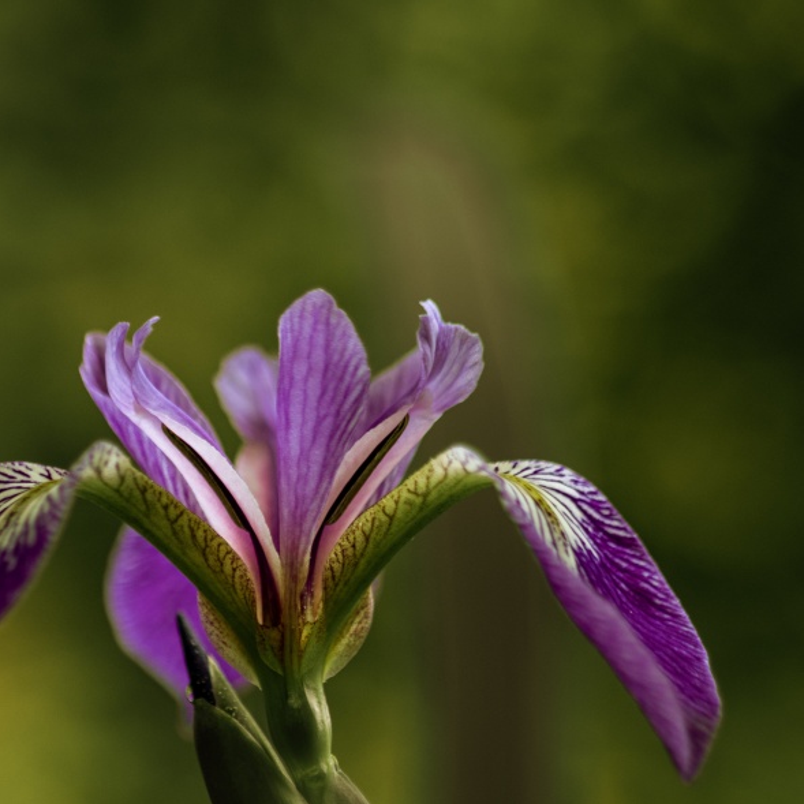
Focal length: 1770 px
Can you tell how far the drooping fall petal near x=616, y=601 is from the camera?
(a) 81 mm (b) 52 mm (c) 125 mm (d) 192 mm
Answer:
d
